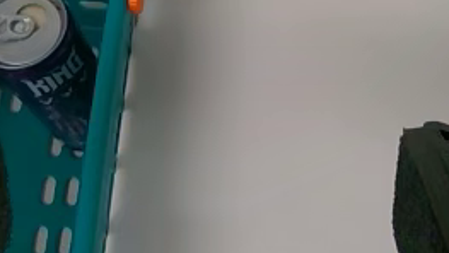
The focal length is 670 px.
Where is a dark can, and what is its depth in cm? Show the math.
Pixel: (28, 36)
Opposite edges: (17, 92), (79, 31)
Apparent size = √((79 − 17)² + (92 − 31)²) = 87 px
Physical size ≈ 5.1 cm
Distance = focal length × physical size ÷ apparent size = 670 × 5.1 ÷ 87 = 39.3 cm
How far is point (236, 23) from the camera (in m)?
0.389
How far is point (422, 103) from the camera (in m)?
0.365
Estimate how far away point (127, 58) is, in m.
0.353
